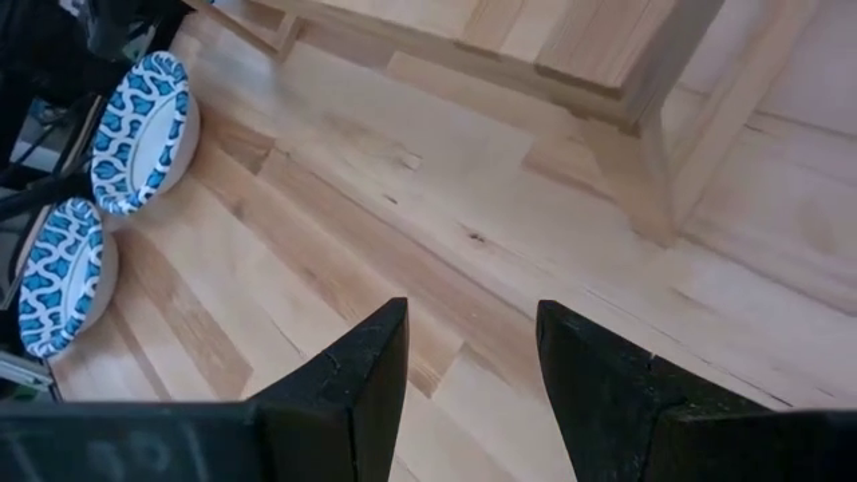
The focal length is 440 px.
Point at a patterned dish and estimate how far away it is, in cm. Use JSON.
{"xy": [72, 260], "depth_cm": 54.0}
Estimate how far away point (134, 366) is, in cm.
44.7
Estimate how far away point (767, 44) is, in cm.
21.6
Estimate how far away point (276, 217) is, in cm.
38.3
